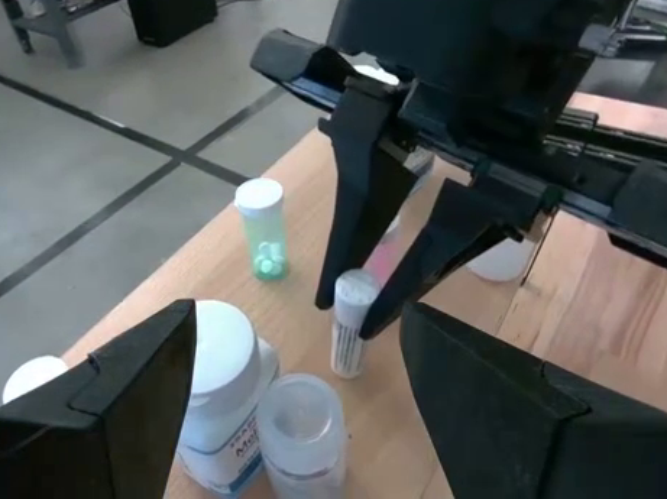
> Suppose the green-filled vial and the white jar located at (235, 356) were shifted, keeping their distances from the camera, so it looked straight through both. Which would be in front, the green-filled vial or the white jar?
The white jar.
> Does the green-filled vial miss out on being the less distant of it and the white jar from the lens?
Yes.
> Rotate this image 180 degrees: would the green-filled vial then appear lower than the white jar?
Yes.
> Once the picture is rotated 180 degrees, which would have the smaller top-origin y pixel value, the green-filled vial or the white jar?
The white jar.
